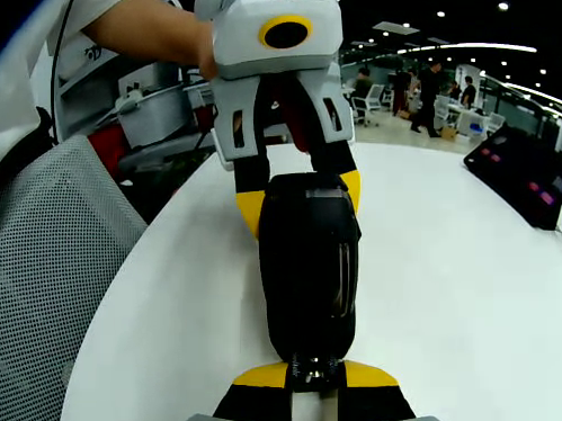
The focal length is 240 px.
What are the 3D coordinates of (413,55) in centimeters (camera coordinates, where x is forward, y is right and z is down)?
(387.8, 270.6, -360.1)

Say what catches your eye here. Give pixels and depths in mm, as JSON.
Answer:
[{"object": "tape measure", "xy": [311, 267], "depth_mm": 97}]

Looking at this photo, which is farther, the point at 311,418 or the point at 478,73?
the point at 478,73

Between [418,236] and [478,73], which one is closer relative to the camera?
[418,236]

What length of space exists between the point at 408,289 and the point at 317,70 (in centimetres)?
17.9

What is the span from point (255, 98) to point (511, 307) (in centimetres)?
26.0

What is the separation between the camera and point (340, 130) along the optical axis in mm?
158

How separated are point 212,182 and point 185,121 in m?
1.26

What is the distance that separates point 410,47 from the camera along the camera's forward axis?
3814 mm

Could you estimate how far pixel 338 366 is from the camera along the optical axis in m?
0.09

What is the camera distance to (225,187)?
1.166 feet

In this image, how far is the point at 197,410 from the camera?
98 millimetres

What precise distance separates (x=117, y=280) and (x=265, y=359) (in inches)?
7.14

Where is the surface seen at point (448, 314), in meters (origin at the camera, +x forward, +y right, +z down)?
(0.131, 0.123, 0.074)

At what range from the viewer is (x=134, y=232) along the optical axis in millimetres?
277

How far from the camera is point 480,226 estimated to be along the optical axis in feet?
0.70

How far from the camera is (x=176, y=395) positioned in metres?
0.11

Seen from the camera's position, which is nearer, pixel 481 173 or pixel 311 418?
pixel 311 418
